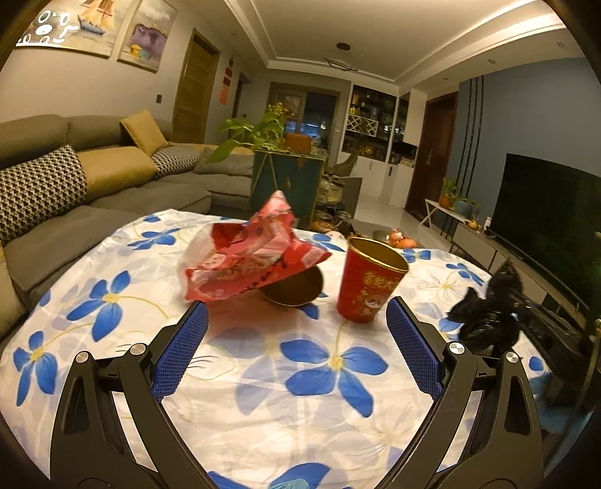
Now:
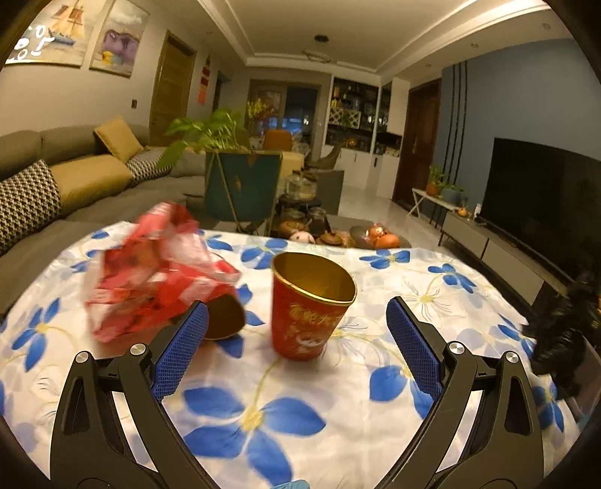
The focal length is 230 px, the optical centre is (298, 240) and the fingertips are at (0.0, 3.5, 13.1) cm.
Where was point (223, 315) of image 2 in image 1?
[303, 286]
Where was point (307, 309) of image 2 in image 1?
[377, 275]
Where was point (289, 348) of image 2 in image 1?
[355, 311]
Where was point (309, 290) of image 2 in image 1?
[380, 261]
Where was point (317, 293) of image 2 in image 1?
[386, 263]
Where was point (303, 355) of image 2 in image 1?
[364, 317]
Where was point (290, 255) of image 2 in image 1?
[356, 240]
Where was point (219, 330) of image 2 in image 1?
[299, 298]
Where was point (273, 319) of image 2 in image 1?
[342, 289]
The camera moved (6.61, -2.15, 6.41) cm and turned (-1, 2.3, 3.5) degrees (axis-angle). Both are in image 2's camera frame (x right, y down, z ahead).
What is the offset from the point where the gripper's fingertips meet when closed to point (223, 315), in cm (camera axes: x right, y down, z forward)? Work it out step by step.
In image 1: (303, 286)
Lens distortion: too large to triangulate
Estimated depth ~ 17.7 cm
Right of the camera ~ -6.3 cm
Down from the camera ~ 6.3 cm
From the fingertips = (right, down, depth) - fingertips = (-6.3, 6.3, 17.7) - (0.0, 3.5, 13.1) = (-6.3, 2.8, 4.6) cm
Between the fingers? no
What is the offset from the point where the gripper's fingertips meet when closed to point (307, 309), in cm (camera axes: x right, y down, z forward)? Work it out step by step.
In image 1: (377, 275)
Lens distortion: too large to triangulate
Estimated depth ~ 15.3 cm
Right of the camera ~ 0.6 cm
Down from the camera ~ 4.8 cm
From the fingertips = (right, down, depth) - fingertips = (0.6, 4.8, 15.3) - (0.0, 3.5, 13.1) = (0.6, 1.3, 2.2) cm
Between the fingers? no
